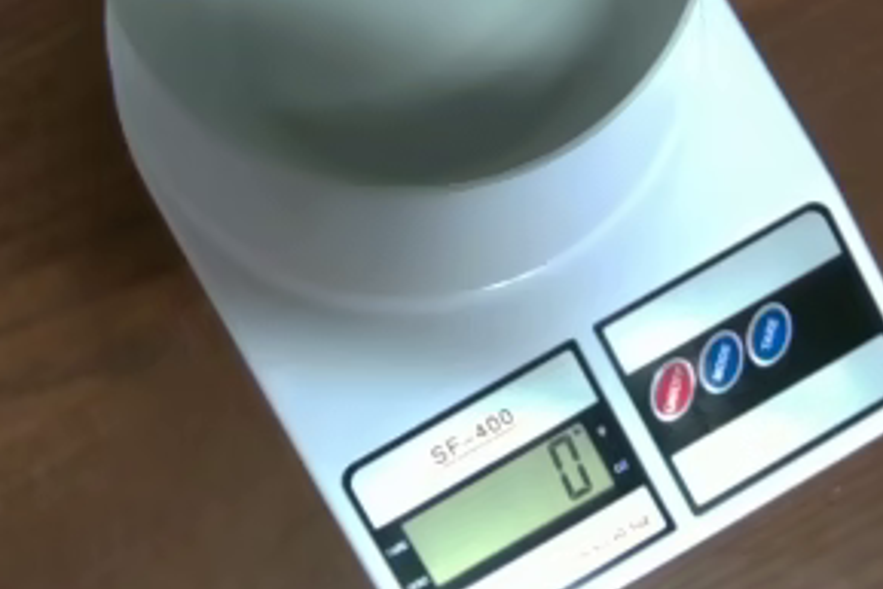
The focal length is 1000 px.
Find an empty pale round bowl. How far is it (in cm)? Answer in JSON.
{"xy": [386, 59], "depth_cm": 22.9}
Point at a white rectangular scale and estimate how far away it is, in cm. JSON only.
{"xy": [386, 386], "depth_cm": 24.6}
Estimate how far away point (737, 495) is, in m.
0.26
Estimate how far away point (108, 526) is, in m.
0.27
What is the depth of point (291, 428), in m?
0.24
